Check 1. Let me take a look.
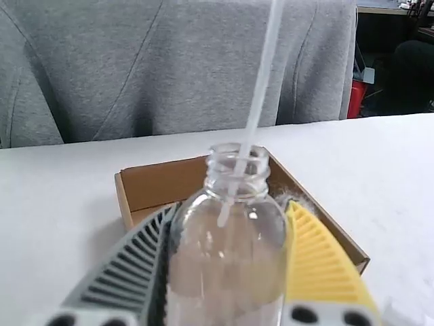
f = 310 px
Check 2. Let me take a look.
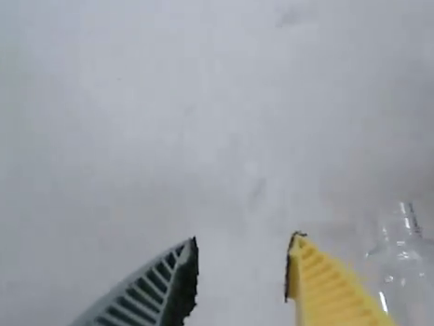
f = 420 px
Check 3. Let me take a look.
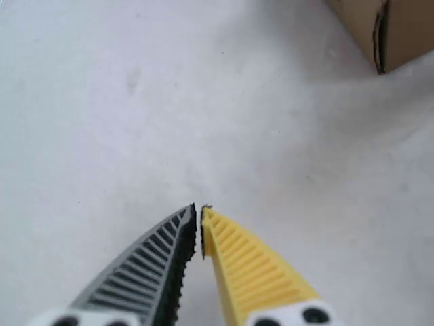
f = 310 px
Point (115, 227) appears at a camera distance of 22 centimetres.
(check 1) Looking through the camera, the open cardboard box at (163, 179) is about 32 centimetres away.
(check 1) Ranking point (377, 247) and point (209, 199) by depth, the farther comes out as point (377, 247).
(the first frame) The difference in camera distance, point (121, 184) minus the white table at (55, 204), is -7 centimetres.
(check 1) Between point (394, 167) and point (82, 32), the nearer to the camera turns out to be point (82, 32).
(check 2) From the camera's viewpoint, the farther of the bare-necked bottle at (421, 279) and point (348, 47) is point (348, 47).
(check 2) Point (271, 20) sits 23 centimetres from the camera.
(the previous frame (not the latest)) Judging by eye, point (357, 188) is 20 centimetres from the camera.
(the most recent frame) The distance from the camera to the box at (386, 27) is 14 centimetres.
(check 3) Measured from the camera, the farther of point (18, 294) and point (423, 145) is point (18, 294).
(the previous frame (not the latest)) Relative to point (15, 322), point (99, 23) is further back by 5 centimetres.
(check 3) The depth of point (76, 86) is 30 centimetres.
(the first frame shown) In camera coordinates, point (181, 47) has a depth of 40 centimetres.
